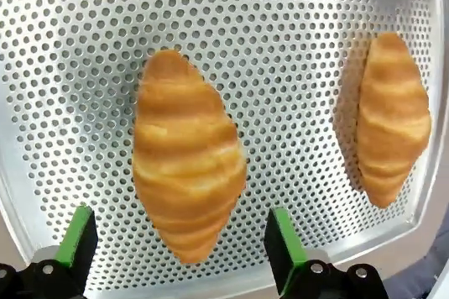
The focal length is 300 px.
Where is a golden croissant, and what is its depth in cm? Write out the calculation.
Location: (189, 161)
Edge pixels: (133, 156), (243, 156)
Apparent span = 243 - 133 = 110 px
Real span ≈ 6.4 cm
Depth = focal length · real span / apparent span = 300 · 6.4 / 110 = 17.5 cm
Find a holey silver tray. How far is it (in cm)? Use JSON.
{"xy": [61, 6], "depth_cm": 16.4}
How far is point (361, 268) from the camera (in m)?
0.081
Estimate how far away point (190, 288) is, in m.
0.247
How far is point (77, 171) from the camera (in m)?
0.199
